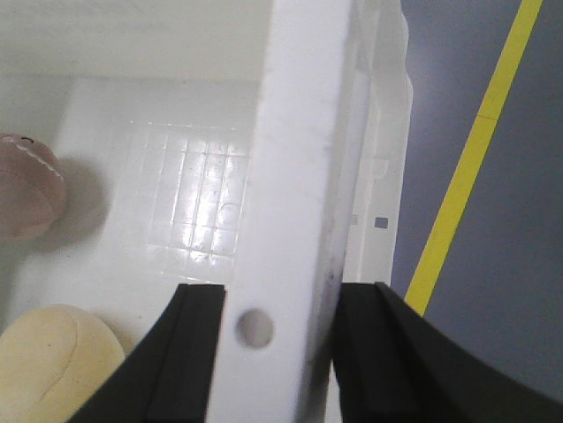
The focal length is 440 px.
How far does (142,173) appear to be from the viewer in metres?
0.344

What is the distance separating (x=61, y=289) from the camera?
34.1cm

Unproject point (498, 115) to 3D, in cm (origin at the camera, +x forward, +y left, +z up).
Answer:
(117.7, -58.1, 25.8)

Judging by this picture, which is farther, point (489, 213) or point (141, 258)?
point (489, 213)

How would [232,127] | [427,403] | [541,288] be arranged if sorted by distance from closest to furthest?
[427,403] < [232,127] < [541,288]

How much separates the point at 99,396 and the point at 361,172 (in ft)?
0.575

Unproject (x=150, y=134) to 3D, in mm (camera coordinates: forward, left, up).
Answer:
(341, 102, 60)

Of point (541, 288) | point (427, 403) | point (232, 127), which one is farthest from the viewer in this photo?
point (541, 288)

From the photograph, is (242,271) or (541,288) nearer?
(242,271)

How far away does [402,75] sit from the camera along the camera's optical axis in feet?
0.684

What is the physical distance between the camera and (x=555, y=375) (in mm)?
975

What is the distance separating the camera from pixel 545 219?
3.474 feet

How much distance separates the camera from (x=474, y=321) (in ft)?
3.512

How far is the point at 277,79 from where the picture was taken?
3.24 inches

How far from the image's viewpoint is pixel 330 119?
0.081 metres

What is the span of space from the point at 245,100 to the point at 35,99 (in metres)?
0.196

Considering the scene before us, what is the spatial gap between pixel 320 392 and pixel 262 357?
2.5 centimetres

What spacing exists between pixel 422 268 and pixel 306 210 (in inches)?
45.85

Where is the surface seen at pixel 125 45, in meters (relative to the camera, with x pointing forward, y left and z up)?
(0.306, 0.110, 0.117)

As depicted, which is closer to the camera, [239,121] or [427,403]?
[427,403]

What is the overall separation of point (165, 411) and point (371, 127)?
186 mm

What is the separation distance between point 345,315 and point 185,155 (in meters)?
0.262

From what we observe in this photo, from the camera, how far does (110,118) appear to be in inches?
13.84
